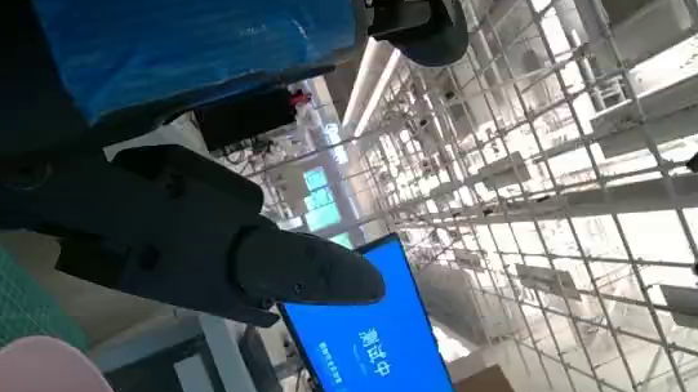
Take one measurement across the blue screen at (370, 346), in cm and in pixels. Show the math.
True size ≈ 33.3 cm
Edges: (308, 373), (429, 321)
Size in pixels = √((429 − 308)² + (373 − 321)²) = 132 px
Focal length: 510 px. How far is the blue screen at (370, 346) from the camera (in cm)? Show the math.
Depth = focal length × true size ÷ size in pixels = 510 × 33.3 ÷ 132 = 128.7 cm
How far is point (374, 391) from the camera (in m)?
1.281
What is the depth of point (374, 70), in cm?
538.7
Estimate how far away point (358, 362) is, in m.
1.272
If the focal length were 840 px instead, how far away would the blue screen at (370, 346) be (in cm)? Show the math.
Depth = focal length × true size ÷ size in pixels = 840 × 33.3 ÷ 132 = 211.9 cm
